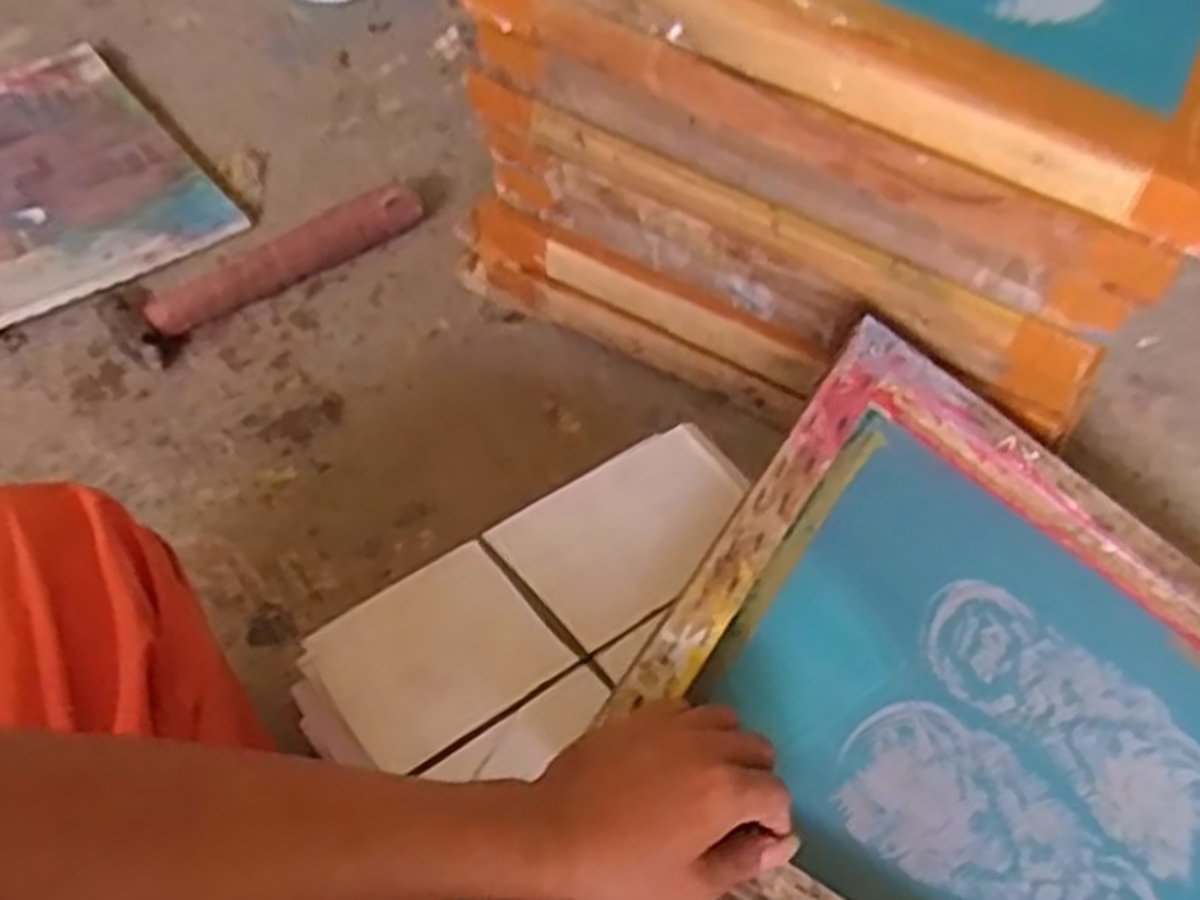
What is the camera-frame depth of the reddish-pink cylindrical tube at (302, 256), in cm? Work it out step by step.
Edges: (142, 331), (424, 195)
Real span across the line of sight ≈ 26.3 cm
Span in pixels = √((424 - 142)² + (331 - 195)²) = 313 px
Focal length ≈ 1070 px
Distance from the camera = focal length · real span / span in pixels = 1070 · 26.3 / 313 = 89.9 cm
